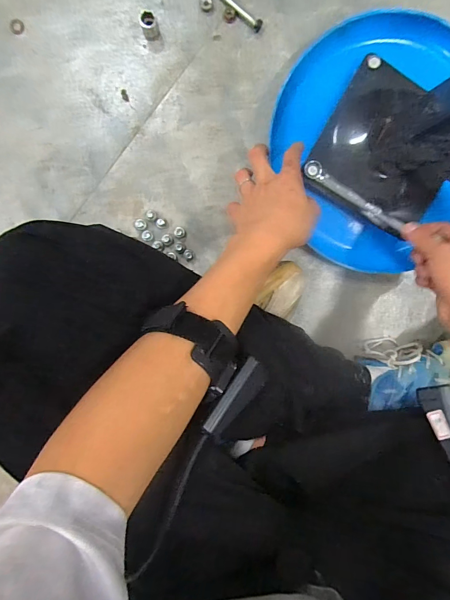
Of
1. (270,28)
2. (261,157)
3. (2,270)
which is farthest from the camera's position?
(270,28)

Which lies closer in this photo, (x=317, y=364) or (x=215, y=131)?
(x=317, y=364)

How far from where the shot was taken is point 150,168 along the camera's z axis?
43.1 cm

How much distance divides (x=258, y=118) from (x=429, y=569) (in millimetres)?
516

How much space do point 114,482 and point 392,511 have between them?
0.962ft

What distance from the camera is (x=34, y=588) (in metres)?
0.153

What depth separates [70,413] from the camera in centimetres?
21.6

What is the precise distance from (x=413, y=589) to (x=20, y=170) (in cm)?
61.7

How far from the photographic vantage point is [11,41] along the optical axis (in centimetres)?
40.7

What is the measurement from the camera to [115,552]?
0.600 ft

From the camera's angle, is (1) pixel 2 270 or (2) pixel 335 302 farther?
(2) pixel 335 302

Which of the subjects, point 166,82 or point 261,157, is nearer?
point 261,157

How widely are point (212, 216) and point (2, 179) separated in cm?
26.0

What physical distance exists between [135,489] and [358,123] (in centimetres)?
43.0

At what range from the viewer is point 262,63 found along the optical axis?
42.0cm

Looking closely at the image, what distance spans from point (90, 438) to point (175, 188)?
322mm

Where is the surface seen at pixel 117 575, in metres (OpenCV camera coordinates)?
(-0.056, 0.142, 0.178)

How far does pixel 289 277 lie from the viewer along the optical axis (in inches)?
14.57

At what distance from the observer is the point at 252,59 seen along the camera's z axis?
0.419 m

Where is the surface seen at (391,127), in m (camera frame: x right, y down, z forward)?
(0.192, -0.200, 0.397)

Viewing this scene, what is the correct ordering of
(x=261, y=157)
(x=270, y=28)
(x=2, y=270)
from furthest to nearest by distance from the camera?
(x=270, y=28)
(x=261, y=157)
(x=2, y=270)

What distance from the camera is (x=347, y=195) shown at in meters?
0.409

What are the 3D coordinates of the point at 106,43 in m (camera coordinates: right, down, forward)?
(-0.141, -0.306, 0.411)
